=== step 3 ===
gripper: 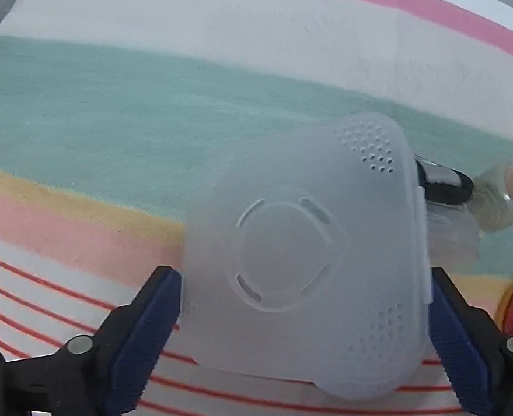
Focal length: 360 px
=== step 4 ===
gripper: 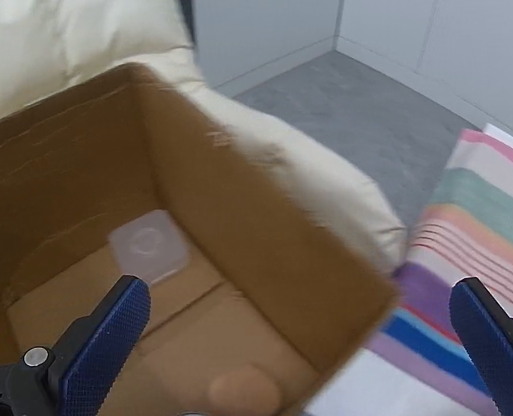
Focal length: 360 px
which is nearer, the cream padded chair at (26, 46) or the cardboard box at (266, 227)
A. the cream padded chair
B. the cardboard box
B
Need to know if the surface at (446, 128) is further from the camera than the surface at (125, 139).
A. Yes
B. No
A
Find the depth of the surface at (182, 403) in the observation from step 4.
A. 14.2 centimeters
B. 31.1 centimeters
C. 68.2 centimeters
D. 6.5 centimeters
B
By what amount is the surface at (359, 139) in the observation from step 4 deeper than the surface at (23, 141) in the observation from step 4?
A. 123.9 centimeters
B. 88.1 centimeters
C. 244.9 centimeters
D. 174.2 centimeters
B
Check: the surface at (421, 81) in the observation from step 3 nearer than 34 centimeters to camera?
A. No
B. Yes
B
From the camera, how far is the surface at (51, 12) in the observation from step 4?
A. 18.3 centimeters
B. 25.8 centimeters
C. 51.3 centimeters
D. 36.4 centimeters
D
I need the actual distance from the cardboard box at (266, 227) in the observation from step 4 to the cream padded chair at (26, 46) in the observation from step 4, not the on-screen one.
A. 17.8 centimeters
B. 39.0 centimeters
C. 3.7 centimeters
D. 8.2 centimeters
B
